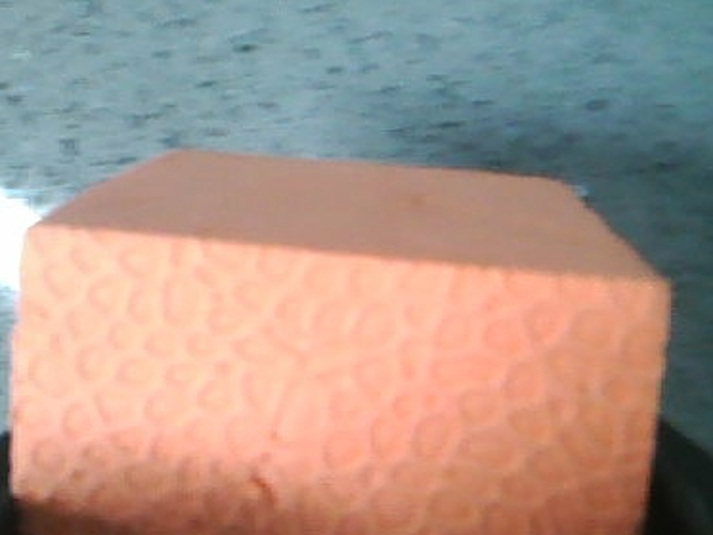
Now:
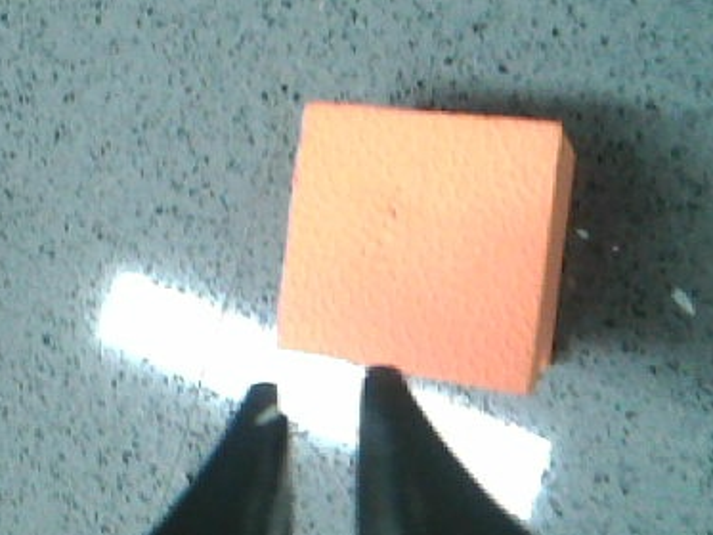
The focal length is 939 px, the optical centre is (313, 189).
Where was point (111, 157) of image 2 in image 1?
out of view
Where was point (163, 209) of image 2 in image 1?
out of view
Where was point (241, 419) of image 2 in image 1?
on the gripper
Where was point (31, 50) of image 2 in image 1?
out of view
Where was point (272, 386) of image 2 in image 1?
moved
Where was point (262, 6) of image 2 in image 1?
out of view
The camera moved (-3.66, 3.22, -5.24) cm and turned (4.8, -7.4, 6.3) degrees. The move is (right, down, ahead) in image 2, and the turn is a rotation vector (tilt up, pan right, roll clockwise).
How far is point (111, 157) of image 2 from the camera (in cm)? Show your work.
In image 1: out of view, so can't triangulate
Depth ≈ 30.3 cm
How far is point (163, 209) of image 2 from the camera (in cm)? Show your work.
In image 1: out of view, so can't triangulate
Depth ≈ 29.6 cm
